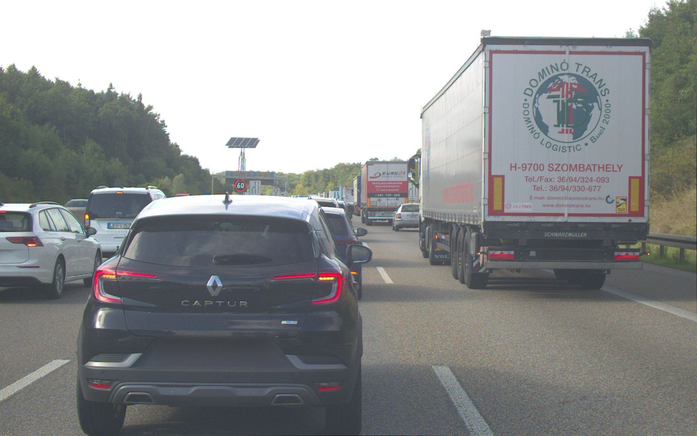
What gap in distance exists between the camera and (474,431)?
8346mm

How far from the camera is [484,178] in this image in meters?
18.6

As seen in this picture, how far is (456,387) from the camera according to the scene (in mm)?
10371

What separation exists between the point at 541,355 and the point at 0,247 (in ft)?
28.9

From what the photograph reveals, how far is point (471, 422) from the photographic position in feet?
28.4

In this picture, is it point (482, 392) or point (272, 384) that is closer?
point (272, 384)

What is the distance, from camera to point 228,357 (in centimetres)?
731

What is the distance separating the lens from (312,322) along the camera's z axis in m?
7.31

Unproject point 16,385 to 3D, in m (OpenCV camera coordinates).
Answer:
(-2.73, 1.41, 10.29)

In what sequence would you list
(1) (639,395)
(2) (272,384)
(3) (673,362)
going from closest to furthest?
(2) (272,384)
(1) (639,395)
(3) (673,362)

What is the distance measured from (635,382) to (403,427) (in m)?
3.04

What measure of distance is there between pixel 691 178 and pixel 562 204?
32060 millimetres

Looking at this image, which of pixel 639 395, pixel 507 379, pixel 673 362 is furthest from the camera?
pixel 673 362

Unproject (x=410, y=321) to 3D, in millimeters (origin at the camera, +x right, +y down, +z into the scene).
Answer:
(824, 1373, 15909)

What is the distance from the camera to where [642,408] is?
9404mm

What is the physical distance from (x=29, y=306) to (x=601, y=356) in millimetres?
8819

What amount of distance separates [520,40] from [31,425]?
11.9 m

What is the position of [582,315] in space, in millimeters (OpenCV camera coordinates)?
(3221, 1380, 16957)

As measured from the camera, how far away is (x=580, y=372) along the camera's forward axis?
11.4m

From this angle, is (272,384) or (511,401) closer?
(272,384)

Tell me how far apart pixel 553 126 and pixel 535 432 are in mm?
10819

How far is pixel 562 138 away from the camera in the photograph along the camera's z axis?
18.7m

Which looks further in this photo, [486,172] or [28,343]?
[486,172]
